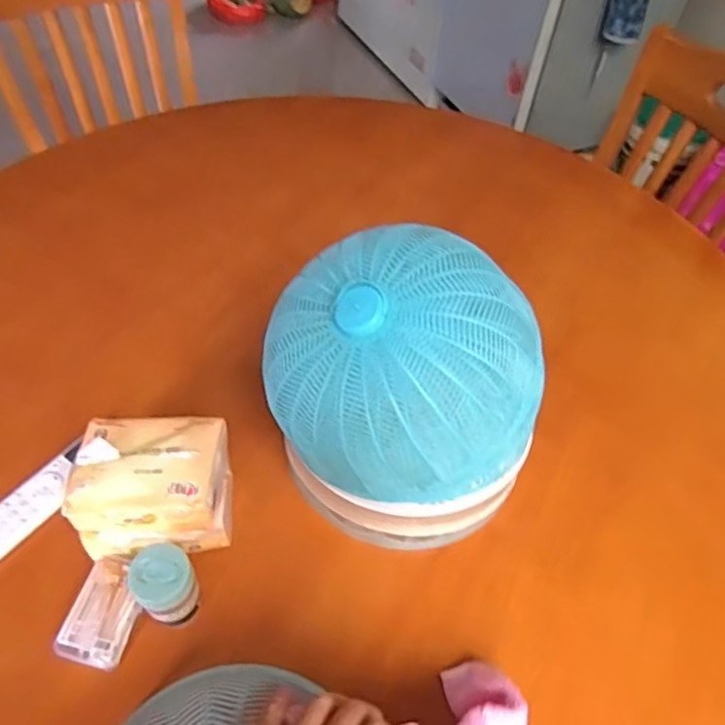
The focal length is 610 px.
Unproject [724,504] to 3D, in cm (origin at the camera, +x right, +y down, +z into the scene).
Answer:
(37.8, 14.9, 63.4)

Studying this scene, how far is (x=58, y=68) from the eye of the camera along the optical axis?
1229 mm

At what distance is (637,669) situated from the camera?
0.53 meters

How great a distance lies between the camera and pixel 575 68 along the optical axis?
6.047ft

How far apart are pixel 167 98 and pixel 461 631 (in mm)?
1260

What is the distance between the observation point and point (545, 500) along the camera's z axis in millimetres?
615

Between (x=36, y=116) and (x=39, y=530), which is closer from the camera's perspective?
(x=39, y=530)

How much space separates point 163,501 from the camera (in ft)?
1.66

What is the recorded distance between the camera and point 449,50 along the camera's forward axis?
2.19 m

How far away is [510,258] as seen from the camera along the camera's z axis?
2.706 ft

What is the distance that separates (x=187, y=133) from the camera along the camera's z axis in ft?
3.13

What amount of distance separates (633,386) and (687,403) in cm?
6.2

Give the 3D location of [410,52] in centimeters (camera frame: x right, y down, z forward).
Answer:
(18.6, -119.4, 233.8)

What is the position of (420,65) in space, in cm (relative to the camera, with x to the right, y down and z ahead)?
(22.3, -114.3, 233.3)

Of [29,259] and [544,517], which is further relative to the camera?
[29,259]

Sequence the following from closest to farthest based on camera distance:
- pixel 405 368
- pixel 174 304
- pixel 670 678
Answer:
pixel 405 368 < pixel 670 678 < pixel 174 304

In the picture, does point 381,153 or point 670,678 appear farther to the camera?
point 381,153

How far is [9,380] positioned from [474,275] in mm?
561

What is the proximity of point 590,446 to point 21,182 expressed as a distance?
85.3cm

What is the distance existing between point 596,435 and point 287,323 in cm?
37.1

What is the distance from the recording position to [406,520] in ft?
1.80

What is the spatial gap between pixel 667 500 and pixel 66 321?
730mm

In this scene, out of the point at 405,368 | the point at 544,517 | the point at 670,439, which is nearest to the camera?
the point at 405,368
